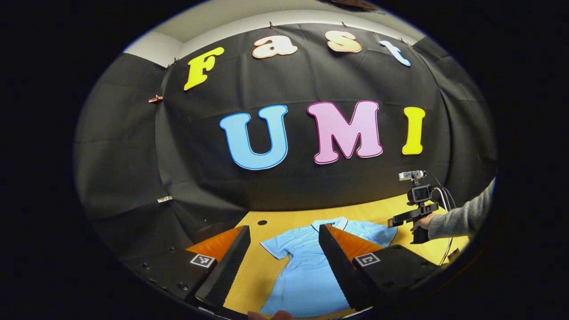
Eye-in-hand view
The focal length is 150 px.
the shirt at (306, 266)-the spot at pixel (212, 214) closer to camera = shirt at (306, 266)
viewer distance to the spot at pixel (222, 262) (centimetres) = 6.8
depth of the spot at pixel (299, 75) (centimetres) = 56.4
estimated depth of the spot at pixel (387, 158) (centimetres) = 59.9
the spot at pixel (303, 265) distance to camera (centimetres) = 35.2
